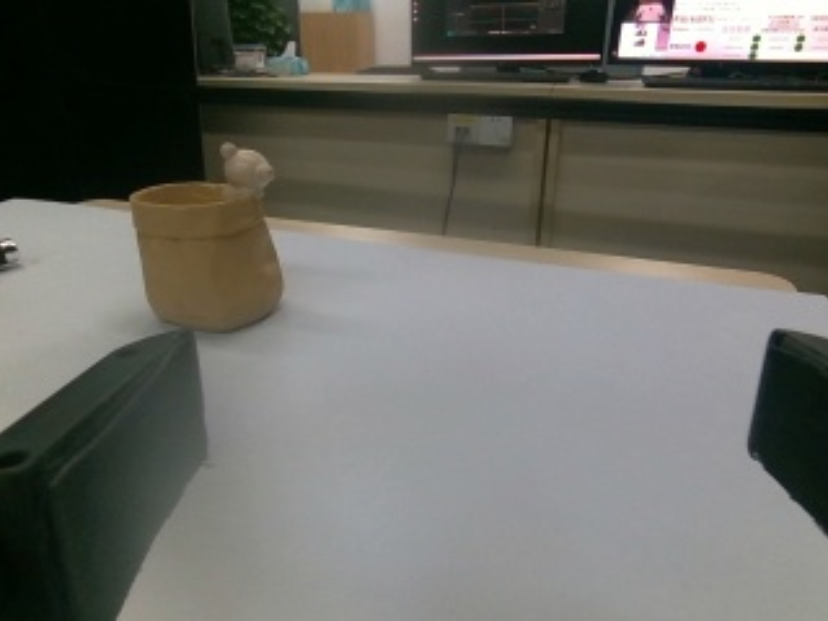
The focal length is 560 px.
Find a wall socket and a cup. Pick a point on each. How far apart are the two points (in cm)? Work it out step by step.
Wall socket: pixel (487, 128), depth ≈ 144.9 cm
Cup: pixel (213, 278), depth ≈ 32.5 cm
Offset in the image plane ≈ 53.4 cm
Depth offset = 144.9 − 32.5 = 112.4 cm
Straight-line distance = √(offset in the image plane² + depth offset²) = √(53.4² + 112.4²) = 124.4 cm
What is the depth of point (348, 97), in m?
1.52
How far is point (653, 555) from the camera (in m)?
0.19
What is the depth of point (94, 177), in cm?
122.6
